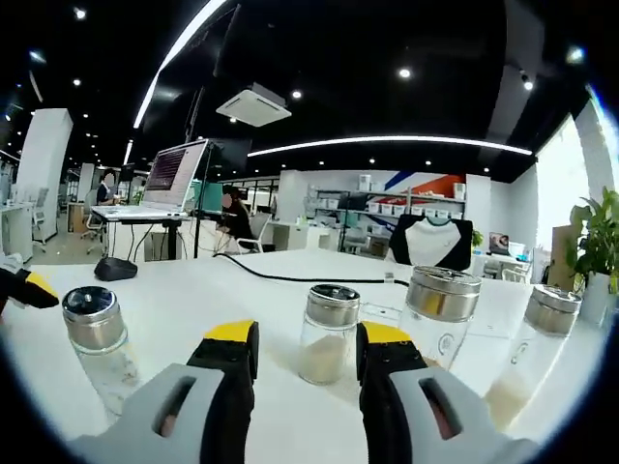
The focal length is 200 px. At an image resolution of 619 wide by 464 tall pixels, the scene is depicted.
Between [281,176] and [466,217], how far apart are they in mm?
4797

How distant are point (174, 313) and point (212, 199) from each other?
1565 mm

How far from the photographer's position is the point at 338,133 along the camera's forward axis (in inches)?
160.71

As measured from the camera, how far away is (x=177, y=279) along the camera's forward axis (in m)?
0.339

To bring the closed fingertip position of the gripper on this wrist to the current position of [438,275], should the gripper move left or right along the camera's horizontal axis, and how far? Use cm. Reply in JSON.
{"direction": "right", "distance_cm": 7.2}

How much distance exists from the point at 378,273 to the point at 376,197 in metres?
4.688

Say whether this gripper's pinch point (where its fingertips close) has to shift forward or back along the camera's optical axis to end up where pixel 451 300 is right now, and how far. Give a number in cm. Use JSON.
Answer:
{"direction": "back", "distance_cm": 3.5}

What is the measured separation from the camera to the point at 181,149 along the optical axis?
1.881 feet

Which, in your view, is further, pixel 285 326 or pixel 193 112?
pixel 193 112

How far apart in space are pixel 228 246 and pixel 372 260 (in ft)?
5.498

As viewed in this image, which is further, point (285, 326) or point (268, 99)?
point (268, 99)

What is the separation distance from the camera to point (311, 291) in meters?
0.163

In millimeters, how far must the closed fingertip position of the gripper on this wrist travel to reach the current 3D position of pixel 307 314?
36

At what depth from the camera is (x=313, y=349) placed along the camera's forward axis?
0.149 m

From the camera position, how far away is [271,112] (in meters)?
2.783

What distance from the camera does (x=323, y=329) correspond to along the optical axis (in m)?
0.146

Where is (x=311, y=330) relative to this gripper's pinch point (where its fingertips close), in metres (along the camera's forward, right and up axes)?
(0.024, -0.008, -0.024)

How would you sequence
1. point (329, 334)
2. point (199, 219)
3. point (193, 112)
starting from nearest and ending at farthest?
point (329, 334), point (193, 112), point (199, 219)

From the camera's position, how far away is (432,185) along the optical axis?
13.751 feet

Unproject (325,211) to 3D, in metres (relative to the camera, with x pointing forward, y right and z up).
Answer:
(5.377, 0.471, 0.551)

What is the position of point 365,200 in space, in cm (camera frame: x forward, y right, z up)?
(363.9, 105.9, 58.1)

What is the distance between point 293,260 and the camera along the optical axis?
2.317 feet

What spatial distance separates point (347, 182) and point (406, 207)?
1747 millimetres

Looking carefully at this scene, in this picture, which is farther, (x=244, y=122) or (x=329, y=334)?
(x=244, y=122)

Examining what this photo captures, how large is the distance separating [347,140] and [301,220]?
1.828 m

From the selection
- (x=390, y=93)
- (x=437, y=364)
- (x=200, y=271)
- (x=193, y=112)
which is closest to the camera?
(x=437, y=364)

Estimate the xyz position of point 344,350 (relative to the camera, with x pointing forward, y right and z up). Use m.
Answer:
(0.153, 0.032, -0.102)
